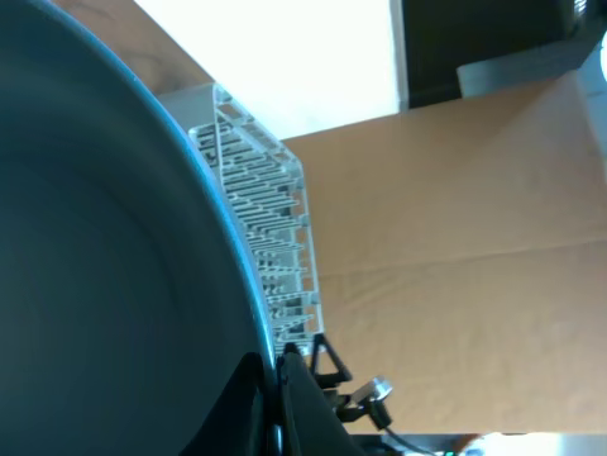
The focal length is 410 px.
What depth would a depth sensor at the camera report for the point at [141, 432]?
1) 0.064 m
2) 0.137 m
3) 0.294 m
2
Is the point at [27, 259] further away from the camera than the point at [435, 176]?
1) Yes
2) No
2
From the camera, how far is the point at [424, 242]?
1) 1.038 m
2) 2.003 m
1
